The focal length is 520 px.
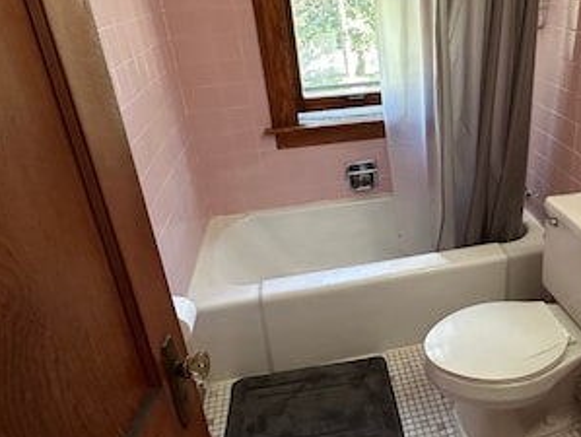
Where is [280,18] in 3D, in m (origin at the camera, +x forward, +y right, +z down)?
(2.32, -0.03, -0.90)

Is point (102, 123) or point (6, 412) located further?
point (102, 123)

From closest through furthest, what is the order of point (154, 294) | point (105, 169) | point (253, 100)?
point (105, 169) → point (154, 294) → point (253, 100)

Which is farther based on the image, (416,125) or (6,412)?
(416,125)

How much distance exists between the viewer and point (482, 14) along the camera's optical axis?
168cm

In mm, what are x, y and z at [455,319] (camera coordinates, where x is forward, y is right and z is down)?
(1645, 547, 328)

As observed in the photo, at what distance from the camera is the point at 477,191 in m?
1.94

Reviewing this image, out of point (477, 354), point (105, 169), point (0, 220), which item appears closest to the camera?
point (0, 220)

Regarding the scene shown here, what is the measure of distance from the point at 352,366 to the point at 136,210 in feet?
4.90

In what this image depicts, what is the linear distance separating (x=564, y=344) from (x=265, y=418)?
105 centimetres

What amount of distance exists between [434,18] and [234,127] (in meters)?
1.14

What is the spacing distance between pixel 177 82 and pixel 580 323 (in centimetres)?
190

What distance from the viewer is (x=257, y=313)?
6.50 feet

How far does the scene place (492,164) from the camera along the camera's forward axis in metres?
1.91

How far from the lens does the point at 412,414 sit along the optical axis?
1814mm

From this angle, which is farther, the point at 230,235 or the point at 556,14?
the point at 230,235

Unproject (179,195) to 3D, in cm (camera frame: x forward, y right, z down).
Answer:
(221, -40, -11)

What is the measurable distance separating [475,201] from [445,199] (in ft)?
0.39

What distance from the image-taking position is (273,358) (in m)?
2.08

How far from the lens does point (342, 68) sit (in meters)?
2.52

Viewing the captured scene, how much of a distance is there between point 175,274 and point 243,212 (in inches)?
31.0

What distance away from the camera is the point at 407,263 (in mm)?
1966

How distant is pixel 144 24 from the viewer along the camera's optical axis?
2.05 metres
